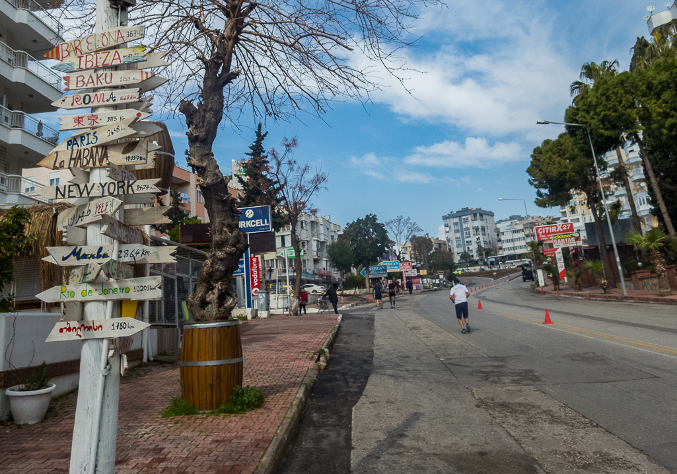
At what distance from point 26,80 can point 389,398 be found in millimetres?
21562

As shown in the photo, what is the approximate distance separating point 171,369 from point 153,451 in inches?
201

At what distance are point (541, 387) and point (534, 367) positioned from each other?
1.51 meters

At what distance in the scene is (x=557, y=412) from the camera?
561 cm

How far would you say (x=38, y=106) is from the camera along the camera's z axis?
22281 millimetres

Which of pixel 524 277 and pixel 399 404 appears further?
pixel 524 277

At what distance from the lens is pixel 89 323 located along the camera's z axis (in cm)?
288

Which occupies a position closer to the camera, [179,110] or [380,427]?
[380,427]

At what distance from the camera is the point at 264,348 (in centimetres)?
1166

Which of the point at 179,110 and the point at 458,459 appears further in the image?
the point at 179,110

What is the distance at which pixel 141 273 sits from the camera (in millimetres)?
10602

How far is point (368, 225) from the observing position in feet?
253

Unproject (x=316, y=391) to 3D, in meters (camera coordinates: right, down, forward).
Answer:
(-0.38, 2.61, 7.58)

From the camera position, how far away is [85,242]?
3.08 m

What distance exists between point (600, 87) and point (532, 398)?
991 inches

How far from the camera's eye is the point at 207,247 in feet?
59.5

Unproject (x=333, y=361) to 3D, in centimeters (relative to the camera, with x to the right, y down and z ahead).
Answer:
(-11, 288, 1037)

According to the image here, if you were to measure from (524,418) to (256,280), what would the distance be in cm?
2032

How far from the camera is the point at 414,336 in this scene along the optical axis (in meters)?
13.7

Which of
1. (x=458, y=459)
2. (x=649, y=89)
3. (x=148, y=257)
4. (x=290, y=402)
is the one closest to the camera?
(x=148, y=257)

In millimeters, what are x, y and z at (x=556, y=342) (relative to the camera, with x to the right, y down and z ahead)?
(5174, 2493, 10656)

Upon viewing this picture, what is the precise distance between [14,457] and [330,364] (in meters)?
6.33

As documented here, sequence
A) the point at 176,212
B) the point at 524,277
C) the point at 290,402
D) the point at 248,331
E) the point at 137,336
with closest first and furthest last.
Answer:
the point at 290,402
the point at 137,336
the point at 248,331
the point at 176,212
the point at 524,277
